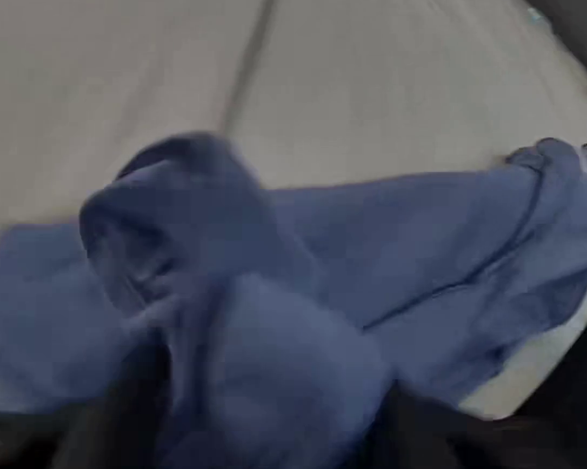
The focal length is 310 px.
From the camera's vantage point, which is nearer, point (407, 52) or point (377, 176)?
point (377, 176)

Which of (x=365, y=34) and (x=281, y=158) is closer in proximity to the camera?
(x=281, y=158)

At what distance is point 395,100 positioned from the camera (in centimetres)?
21.4

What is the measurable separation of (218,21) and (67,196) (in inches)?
6.60

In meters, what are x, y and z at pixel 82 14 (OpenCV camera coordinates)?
(-0.166, -0.171, 0.159)

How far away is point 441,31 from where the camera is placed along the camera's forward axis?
0.28m

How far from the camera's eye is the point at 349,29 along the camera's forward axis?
226 millimetres

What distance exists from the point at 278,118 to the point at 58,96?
0.475 ft

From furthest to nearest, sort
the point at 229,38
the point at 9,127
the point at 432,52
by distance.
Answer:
the point at 432,52
the point at 229,38
the point at 9,127

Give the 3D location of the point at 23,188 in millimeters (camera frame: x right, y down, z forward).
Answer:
(-147, -20, 123)

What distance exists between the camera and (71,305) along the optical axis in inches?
5.00

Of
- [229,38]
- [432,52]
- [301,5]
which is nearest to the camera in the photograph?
[229,38]

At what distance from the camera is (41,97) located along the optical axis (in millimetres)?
137

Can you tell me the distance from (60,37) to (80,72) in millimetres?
51

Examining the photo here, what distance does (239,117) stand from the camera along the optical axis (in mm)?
171

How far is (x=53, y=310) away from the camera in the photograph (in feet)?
0.41

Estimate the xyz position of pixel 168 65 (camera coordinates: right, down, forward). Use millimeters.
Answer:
(-81, -109, 168)

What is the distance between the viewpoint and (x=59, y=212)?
0.419 feet

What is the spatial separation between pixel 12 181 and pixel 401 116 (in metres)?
0.26

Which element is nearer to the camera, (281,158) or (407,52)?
(281,158)

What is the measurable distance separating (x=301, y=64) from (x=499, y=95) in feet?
0.79

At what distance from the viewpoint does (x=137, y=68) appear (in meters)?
0.16

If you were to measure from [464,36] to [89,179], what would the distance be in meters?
0.42
